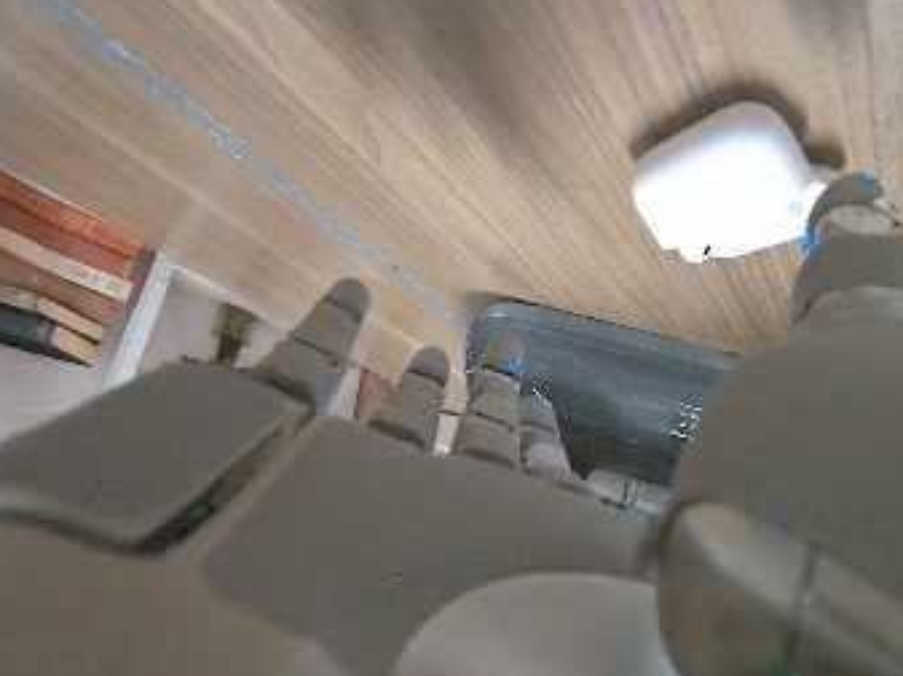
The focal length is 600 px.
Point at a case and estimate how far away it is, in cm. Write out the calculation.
Pixel: (727, 189)
Endpoints: (651, 233), (802, 151)
Span in the image = √((802 − 651)² + (233 − 151)²) = 172 px
Real span ≈ 5.3 cm
Distance from the camera = focal length × real span / span in the image = 600 × 5.3 / 172 = 18.5 cm
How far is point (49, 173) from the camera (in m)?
0.413
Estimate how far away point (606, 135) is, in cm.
21.3
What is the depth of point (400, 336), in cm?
54.6
